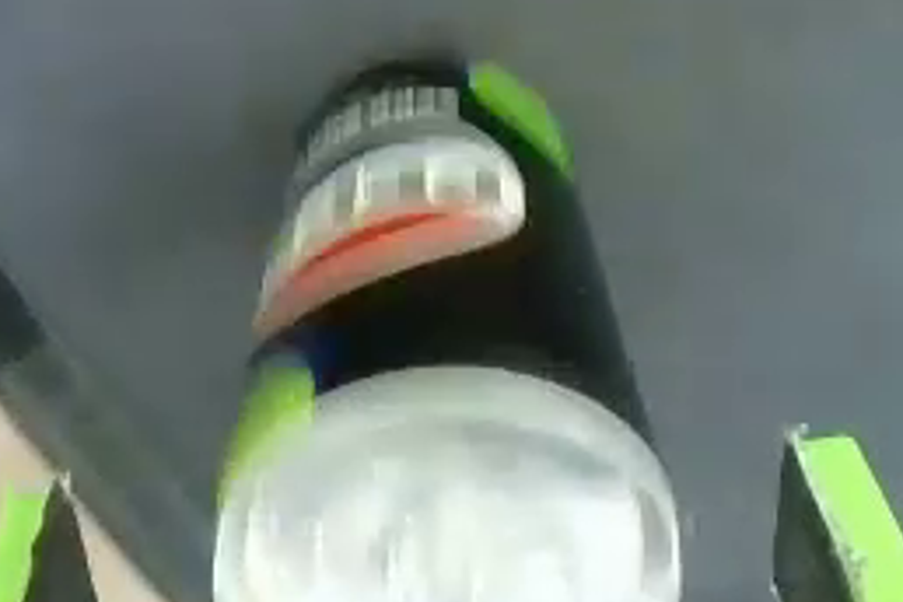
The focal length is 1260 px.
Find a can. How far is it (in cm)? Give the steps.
Pixel: (449, 516)
Endpoints: (246, 406), (642, 406)
Apparent size = 642 - 246 = 396 px
Physical size ≈ 4.4 cm
Distance from the camera = focal length × physical size / apparent size = 1260 × 4.4 / 396 = 14.0 cm
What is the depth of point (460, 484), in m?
0.128
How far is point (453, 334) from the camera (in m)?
0.135
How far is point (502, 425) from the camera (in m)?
0.126
